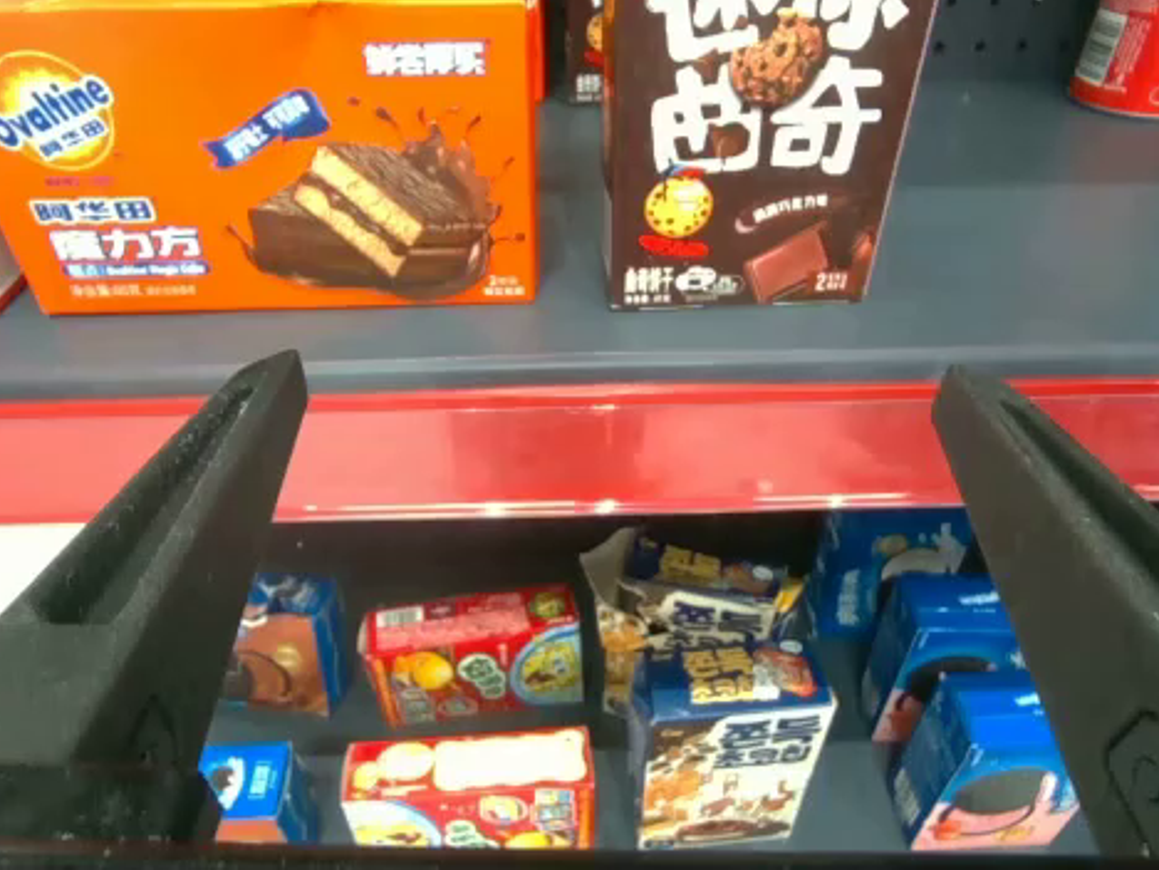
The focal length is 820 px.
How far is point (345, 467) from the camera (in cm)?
25.9
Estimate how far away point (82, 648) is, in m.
0.075
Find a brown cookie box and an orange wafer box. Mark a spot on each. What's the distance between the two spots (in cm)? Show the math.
Brown cookie box: at (756, 140), depth ≈ 25.0 cm
Orange wafer box: at (221, 140), depth ≈ 25.1 cm
Offset in the image plane ≈ 16.5 cm
Depth offset = 25.1 − 25.0 = 0.1 cm
Total distance = √(offset in the image plane² + depth offset²) = √(16.5² + 0.1²) = 16.5 cm
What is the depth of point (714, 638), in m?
0.523
